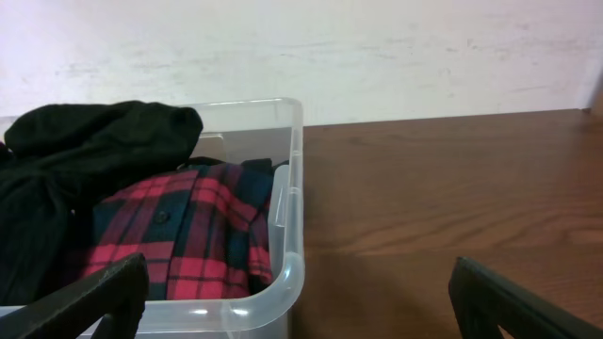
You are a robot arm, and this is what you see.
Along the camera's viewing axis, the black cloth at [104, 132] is 31.0 cm out.
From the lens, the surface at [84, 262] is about 19.4 cm away.
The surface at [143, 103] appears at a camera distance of 33.0 cm.
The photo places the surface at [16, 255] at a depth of 16.6 cm.
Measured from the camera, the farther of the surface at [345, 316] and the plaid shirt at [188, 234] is the surface at [345, 316].
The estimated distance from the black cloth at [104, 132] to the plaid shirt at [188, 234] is 17.8 cm.
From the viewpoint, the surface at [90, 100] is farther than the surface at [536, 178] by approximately 17.5 cm.
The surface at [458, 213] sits 36.2 cm from the camera.
